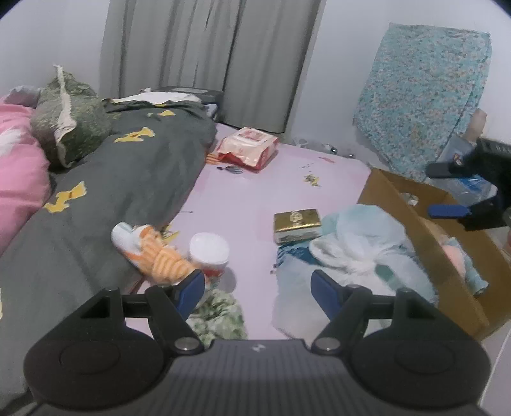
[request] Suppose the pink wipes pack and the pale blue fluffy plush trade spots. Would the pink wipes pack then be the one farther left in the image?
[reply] no
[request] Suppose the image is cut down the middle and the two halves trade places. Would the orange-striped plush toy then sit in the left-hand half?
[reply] no
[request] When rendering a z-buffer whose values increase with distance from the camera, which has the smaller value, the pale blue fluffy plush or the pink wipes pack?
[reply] the pale blue fluffy plush
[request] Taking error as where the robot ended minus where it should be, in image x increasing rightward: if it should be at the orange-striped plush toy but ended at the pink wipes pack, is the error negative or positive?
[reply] positive
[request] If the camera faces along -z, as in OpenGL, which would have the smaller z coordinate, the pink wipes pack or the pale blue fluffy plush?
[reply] the pink wipes pack
